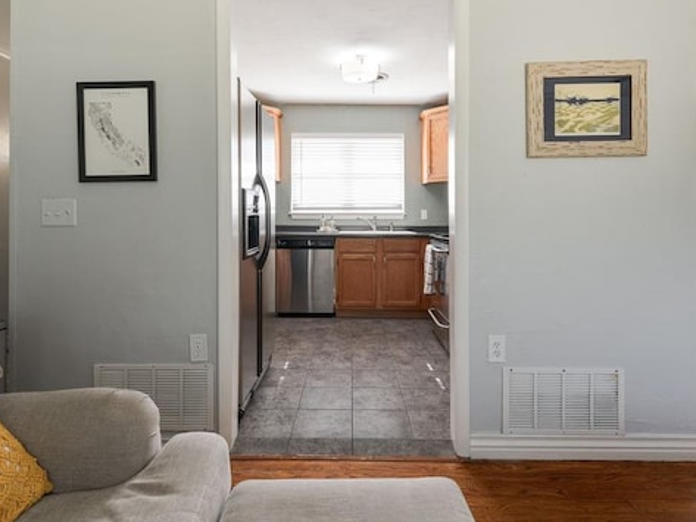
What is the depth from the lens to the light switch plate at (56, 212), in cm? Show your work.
Opposite edges: (41, 212), (77, 212)
Actual size across the line of sight ≈ 17.2 cm
Size in pixels = 77 − 41 = 36 px
Focal length ≈ 440 px
Distance = focal length × actual size / size in pixels = 440 × 17.2 / 36 = 210.2 cm
